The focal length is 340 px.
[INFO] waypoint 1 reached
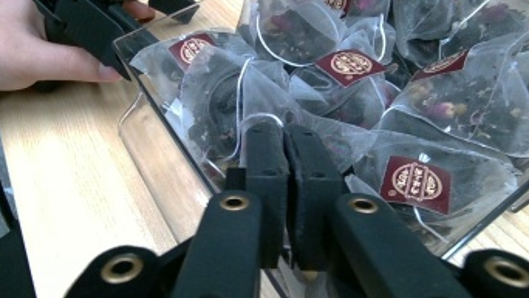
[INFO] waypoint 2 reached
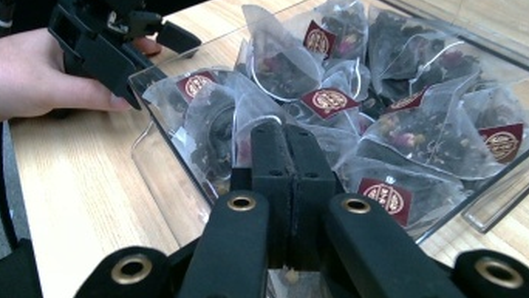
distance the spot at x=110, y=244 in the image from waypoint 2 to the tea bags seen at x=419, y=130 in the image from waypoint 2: 19.4 cm.
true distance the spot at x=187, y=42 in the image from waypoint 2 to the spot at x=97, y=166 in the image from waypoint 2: 15.0 cm.
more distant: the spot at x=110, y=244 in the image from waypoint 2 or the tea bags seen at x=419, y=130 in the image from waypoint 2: The spot at x=110, y=244 in the image from waypoint 2.
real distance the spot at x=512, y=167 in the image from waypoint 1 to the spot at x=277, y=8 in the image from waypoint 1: 10.5 cm.
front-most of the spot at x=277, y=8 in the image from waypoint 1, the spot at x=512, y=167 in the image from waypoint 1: The spot at x=512, y=167 in the image from waypoint 1.
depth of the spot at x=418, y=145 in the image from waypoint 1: 11.9 cm.
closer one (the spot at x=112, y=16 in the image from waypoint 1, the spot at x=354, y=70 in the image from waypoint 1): The spot at x=354, y=70 in the image from waypoint 1.
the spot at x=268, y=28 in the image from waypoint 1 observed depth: 14.5 cm.
